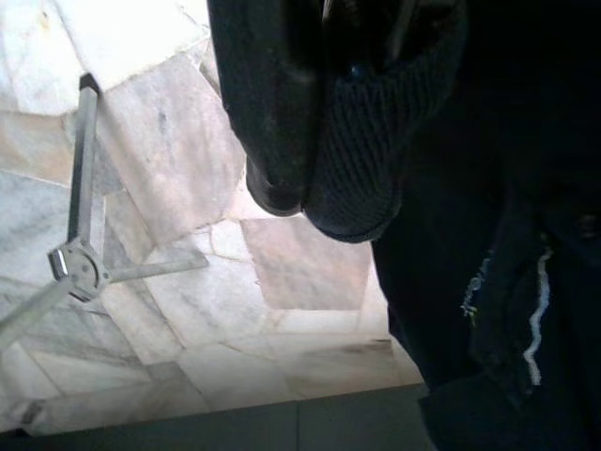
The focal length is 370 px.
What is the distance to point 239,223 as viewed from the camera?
80.7cm

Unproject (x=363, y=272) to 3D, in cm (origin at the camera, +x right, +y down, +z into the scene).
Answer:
(14.7, 9.4, 86.9)

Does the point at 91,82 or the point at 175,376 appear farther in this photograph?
the point at 175,376

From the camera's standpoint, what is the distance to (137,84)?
0.660m

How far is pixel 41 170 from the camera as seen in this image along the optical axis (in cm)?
74.6

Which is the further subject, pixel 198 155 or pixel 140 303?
pixel 140 303

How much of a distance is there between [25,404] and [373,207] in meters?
1.445

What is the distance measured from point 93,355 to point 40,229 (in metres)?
0.396

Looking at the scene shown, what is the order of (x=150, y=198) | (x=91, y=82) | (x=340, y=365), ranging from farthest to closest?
(x=340, y=365) > (x=150, y=198) > (x=91, y=82)

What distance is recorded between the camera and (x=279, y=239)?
0.827 meters

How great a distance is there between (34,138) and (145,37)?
305 millimetres

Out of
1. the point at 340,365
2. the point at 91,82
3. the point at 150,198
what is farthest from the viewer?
the point at 340,365

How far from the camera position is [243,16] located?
0.195 ft

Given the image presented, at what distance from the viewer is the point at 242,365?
1.019m

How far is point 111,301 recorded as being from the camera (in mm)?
922

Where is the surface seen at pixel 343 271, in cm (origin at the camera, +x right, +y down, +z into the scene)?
(9.9, 9.2, 86.8)

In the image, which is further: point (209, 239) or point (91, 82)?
point (209, 239)

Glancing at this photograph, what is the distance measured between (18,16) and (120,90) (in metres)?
0.184

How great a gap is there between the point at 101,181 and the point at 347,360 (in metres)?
0.735

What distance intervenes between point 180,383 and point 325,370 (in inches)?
16.21

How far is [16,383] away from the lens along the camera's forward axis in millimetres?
1074

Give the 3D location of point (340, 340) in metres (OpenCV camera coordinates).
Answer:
(0.104, 0.283, 0.969)

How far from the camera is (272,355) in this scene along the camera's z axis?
100.1 cm
